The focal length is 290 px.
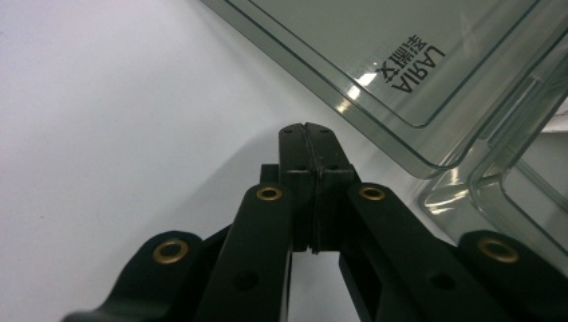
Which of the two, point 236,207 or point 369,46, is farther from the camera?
point 369,46

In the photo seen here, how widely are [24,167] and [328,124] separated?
11.0 cm

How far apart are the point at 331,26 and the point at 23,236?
14.0 centimetres

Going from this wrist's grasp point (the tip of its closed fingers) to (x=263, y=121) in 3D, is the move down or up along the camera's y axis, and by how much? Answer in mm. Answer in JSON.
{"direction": "up", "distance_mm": 18}

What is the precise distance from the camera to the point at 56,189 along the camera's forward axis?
9.9 centimetres

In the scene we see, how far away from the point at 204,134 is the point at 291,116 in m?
0.035

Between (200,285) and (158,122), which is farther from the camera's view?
(158,122)

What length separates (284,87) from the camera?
0.119m

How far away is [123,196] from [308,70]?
0.274 feet

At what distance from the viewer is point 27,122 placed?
0.338 feet

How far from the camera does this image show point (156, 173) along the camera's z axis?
4.12 inches

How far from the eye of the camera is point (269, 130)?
114 mm

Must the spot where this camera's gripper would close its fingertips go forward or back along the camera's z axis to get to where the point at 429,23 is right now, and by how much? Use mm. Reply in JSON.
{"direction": "forward", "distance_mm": 25}

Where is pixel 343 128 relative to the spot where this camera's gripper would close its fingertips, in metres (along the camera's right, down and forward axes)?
(0.014, -0.015, 0.007)

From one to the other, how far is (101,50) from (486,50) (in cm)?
16.9

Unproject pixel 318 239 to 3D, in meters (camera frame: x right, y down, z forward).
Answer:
(0.010, 0.023, 0.086)

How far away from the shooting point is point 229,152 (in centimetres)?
11.0

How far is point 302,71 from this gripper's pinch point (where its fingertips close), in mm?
39

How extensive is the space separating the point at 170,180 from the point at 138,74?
44 millimetres

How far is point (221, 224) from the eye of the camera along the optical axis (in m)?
0.103

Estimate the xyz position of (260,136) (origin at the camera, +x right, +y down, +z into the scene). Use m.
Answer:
(-0.009, -0.010, 0.113)

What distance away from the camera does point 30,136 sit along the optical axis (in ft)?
0.334

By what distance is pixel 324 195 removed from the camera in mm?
83

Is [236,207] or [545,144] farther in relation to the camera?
[545,144]

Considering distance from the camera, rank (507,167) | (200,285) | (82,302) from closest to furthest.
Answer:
(200,285), (82,302), (507,167)

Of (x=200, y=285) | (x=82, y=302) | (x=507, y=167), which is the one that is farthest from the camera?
(x=507, y=167)

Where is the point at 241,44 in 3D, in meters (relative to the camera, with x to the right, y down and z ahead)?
(-0.018, -0.049, 0.122)
